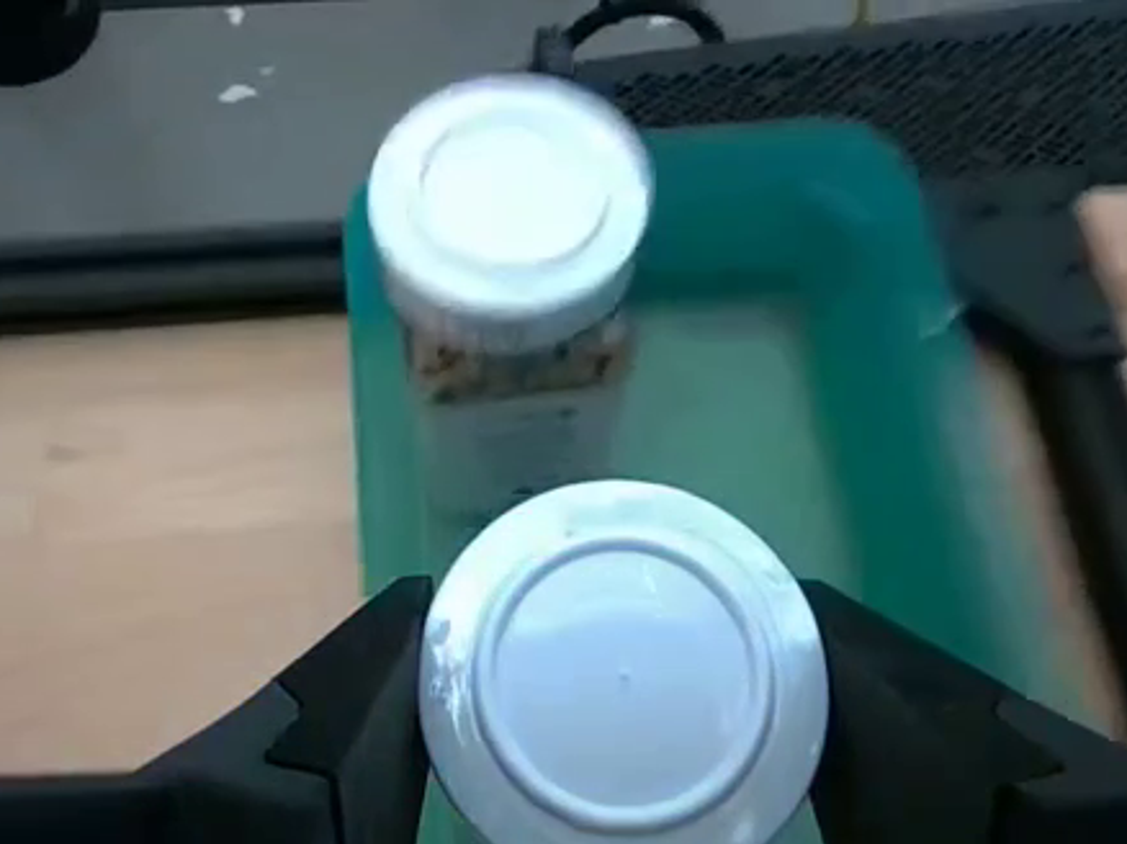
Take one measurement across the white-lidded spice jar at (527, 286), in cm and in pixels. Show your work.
Real size ≈ 3.8 cm
Endpoints: (400, 315), (632, 263)
Apparent size = √((632 − 400)² + (315 − 263)²) = 238 px
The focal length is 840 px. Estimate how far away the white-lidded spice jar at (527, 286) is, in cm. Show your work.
Distance = focal length × real size / apparent size = 840 × 3.8 / 238 = 13.4 cm
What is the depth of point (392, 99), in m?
1.347
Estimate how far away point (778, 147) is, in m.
0.195
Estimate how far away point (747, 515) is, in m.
0.228
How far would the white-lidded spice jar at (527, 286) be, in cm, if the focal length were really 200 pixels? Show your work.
Distance = focal length × real size / apparent size = 200 × 3.8 / 238 = 3.2 cm
